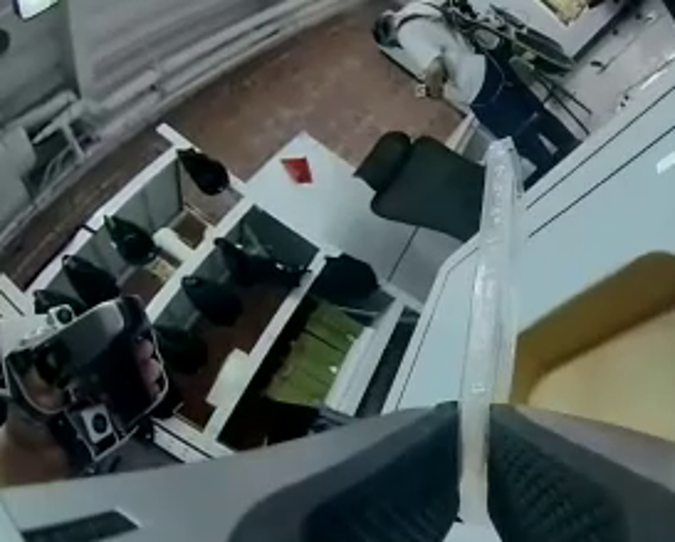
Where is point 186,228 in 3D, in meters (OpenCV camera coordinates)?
(-0.931, -0.238, 2.377)

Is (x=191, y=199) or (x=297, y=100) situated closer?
(x=191, y=199)

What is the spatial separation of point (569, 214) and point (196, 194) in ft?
7.984

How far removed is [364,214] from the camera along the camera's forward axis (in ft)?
6.853

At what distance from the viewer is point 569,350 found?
22.5cm

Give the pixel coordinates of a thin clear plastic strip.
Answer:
(488, 298)

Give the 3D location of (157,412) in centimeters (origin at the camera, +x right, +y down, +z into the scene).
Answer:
(-68.1, 51.7, 140.8)

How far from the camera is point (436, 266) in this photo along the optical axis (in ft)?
6.908

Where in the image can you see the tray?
[641, 365]

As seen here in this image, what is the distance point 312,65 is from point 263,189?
6.731 ft

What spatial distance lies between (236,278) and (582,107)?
2.863 meters

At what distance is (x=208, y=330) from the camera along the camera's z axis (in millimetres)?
2202

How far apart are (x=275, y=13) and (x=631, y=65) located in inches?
118.96

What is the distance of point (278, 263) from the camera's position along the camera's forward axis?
167.2cm

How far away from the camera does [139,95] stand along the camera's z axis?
2.328m

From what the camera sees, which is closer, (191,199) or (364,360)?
(364,360)

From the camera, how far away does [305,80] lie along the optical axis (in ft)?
10.652

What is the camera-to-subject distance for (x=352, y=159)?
3.032 meters

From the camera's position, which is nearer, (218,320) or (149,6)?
(218,320)
